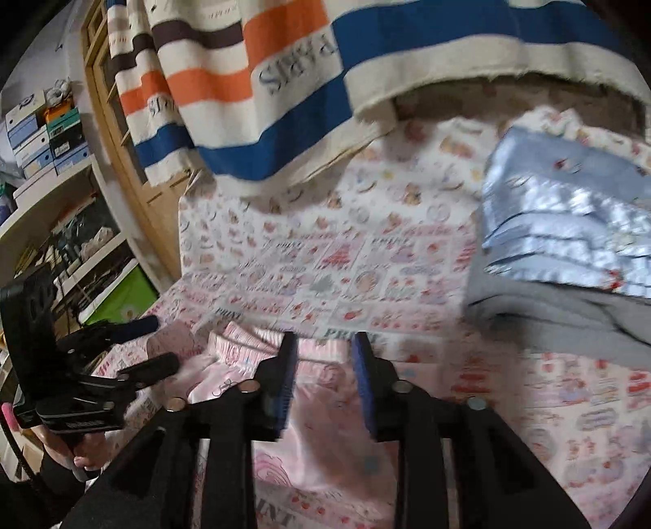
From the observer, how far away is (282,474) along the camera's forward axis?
0.350 feet

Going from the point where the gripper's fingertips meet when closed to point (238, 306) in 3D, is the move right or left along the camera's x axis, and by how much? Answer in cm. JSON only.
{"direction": "left", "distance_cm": 11.8}

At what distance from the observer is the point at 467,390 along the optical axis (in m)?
0.14

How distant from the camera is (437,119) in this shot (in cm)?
25.7

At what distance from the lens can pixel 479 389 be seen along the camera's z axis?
138 millimetres

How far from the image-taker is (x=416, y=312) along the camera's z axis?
218 millimetres

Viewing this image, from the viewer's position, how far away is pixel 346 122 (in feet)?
0.99

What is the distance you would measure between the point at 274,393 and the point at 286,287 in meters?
0.24

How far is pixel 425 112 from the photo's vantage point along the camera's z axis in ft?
0.87

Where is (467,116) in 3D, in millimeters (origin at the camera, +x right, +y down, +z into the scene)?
(182, -202, 236)

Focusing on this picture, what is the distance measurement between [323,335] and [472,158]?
0.957 ft

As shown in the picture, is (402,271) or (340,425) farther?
(402,271)

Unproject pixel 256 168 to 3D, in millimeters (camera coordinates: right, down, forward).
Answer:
(-99, -151, 325)

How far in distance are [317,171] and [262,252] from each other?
171 millimetres

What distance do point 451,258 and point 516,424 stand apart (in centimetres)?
19.5

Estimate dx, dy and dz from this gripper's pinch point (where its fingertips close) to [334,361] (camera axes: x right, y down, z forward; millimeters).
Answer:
(5, 27, 45)

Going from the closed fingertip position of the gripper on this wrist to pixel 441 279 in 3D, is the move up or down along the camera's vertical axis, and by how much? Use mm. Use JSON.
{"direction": "up", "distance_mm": 31}

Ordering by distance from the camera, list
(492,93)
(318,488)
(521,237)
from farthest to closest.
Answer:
(492,93), (521,237), (318,488)

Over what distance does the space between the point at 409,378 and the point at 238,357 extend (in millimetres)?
129

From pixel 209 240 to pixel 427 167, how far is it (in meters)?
0.57

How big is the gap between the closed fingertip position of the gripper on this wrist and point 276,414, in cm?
6.3

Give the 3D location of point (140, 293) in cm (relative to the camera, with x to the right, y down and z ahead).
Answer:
(-96.5, 9.7, 103.7)

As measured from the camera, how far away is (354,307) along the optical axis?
25.1cm

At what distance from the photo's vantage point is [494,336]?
0.16 meters

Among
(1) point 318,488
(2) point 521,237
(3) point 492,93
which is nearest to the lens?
(1) point 318,488

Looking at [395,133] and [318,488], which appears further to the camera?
[395,133]

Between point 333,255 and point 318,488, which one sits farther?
point 333,255
